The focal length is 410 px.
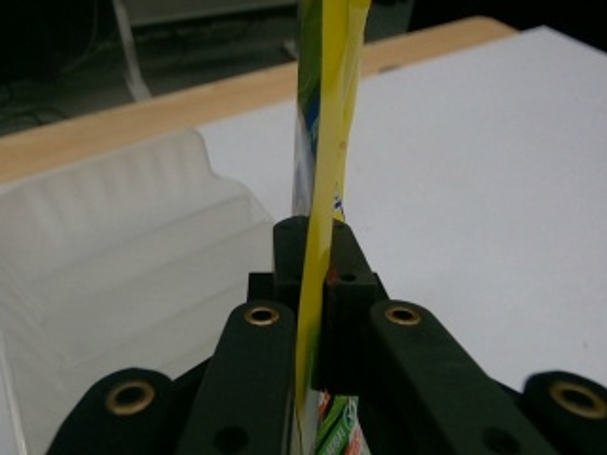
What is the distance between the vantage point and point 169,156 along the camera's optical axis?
0.239m

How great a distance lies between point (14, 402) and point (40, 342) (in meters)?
0.055

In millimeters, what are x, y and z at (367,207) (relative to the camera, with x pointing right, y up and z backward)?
(50, 16, -335)

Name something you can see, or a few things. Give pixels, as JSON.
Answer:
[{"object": "clear tray", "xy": [103, 247]}]

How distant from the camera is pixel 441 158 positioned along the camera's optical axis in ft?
1.263

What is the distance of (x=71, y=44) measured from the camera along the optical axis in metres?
1.498

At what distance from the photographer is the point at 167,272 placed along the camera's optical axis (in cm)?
22.8

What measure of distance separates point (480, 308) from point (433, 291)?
3.1 cm

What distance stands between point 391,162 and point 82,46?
5.363ft

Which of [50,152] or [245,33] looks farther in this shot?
[245,33]

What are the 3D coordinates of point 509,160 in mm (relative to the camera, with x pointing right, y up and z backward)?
(186, 61, -391)

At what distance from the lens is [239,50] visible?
184.0cm

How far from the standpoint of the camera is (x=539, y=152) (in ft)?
1.318

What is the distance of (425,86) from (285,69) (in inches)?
6.60

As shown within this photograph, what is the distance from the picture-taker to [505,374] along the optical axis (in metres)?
0.253

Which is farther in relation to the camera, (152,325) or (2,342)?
(152,325)

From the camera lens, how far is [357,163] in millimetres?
370

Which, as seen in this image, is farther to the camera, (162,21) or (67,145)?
(162,21)
